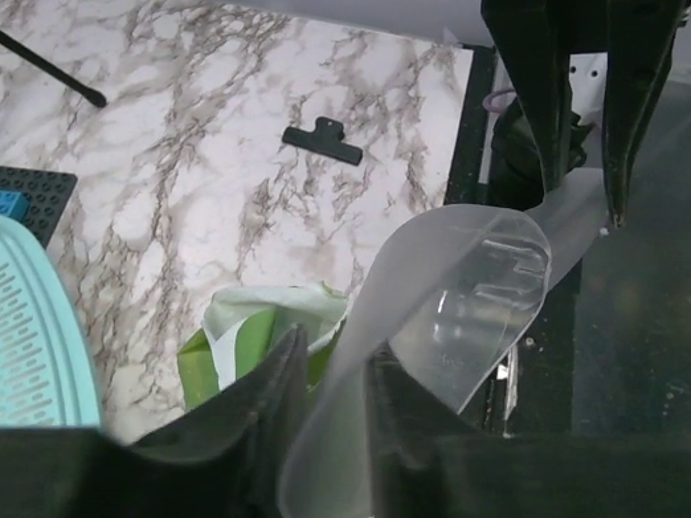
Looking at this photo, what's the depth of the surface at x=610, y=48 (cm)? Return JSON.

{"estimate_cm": 17.6}

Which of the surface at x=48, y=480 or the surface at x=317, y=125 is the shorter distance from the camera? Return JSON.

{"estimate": "surface at x=48, y=480"}

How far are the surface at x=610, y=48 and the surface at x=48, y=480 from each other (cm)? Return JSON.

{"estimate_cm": 20.0}

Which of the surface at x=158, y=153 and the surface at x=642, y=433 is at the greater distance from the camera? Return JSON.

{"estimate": "surface at x=158, y=153"}

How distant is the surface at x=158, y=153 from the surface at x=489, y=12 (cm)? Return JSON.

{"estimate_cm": 53.6}

